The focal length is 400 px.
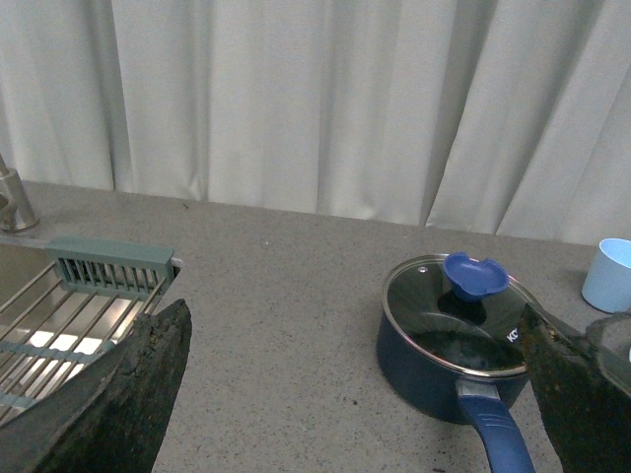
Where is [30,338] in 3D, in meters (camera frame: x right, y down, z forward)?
(-0.384, 0.128, 0.525)

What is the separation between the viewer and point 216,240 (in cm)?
63.5

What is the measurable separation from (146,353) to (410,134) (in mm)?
596

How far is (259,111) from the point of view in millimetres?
629

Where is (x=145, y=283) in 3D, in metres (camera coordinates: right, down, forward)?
(-0.261, 0.062, 0.604)

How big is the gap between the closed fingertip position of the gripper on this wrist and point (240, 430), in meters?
0.320

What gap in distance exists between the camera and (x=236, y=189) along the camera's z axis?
0.717 metres

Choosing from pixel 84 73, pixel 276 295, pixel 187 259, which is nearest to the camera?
pixel 276 295

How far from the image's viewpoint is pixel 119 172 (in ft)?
2.441

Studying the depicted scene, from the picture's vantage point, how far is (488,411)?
0.994ft

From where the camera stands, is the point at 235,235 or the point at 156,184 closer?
the point at 235,235

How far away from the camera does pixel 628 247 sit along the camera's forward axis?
1.795ft

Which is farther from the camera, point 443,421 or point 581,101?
point 581,101

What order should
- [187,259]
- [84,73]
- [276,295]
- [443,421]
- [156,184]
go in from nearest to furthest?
[443,421], [276,295], [187,259], [84,73], [156,184]

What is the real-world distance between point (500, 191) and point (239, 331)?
0.488 meters

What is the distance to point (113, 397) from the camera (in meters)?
0.067

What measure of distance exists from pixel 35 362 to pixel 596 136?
32.74 inches

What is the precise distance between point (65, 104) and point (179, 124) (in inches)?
7.71

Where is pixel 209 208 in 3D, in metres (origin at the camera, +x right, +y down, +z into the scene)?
(-0.192, -0.063, 0.716)

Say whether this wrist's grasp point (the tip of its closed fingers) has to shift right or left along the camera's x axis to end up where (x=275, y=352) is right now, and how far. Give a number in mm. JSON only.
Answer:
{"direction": "left", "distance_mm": 55}

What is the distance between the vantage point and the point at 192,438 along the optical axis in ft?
1.182

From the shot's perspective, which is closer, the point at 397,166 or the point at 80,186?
the point at 397,166

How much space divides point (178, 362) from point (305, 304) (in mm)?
433

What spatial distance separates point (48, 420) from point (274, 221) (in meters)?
0.636

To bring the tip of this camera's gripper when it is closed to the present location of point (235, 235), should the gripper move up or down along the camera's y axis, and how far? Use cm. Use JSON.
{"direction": "up", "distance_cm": 3.2}

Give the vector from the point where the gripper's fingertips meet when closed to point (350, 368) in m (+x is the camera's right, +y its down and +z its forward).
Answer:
(0.029, 0.120, 0.334)

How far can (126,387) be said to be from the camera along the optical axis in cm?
7.0
